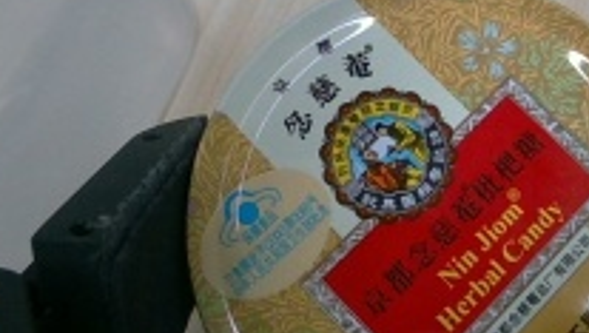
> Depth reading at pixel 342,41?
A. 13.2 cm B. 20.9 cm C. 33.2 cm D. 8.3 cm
D
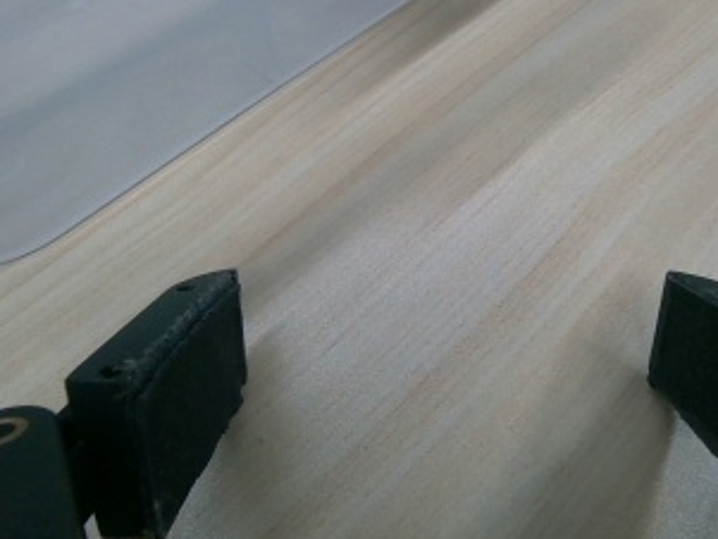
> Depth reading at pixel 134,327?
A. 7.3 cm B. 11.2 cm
A
